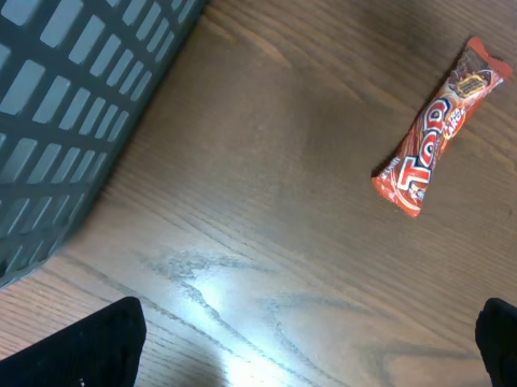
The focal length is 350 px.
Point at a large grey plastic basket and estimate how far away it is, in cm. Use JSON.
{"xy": [66, 58], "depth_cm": 17.6}
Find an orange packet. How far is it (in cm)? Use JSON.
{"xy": [480, 73], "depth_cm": 33.1}
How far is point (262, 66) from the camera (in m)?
0.336
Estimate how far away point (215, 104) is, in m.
0.333
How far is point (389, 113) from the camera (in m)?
0.343
